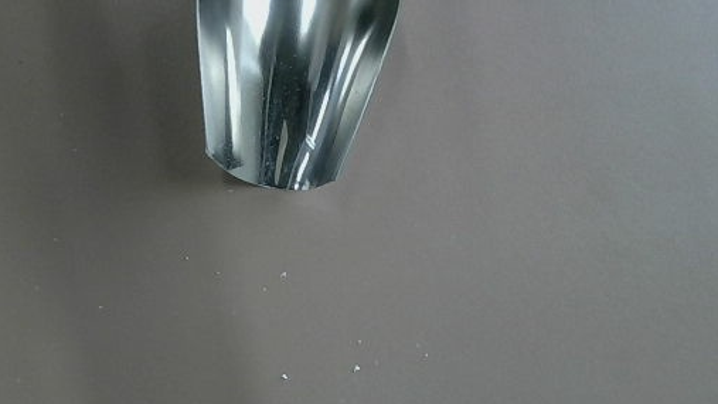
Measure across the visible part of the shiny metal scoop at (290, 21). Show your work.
Actual size ≈ 9.5 cm
Endpoints: (198, 21), (394, 21)
Apparent size = 394 - 198 = 196 px
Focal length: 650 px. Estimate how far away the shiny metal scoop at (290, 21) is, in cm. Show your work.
Depth = focal length · actual size / apparent size = 650 · 9.5 / 196 = 31.5 cm
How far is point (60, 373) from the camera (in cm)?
35.8
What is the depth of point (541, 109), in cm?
34.9
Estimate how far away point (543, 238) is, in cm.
35.2
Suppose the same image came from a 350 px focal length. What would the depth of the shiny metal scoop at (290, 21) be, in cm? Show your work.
Depth = focal length · actual size / apparent size = 350 · 9.5 / 196 = 17.0 cm
